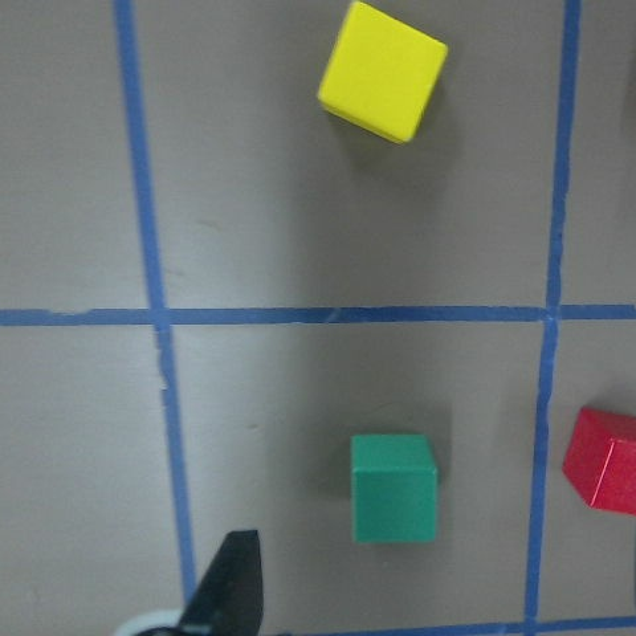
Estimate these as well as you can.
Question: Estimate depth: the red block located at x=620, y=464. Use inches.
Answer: 14.4 inches

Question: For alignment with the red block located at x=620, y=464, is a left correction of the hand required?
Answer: no

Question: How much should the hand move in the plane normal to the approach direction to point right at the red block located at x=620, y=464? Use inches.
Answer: 4.7 inches to the right, 2.0 inches down

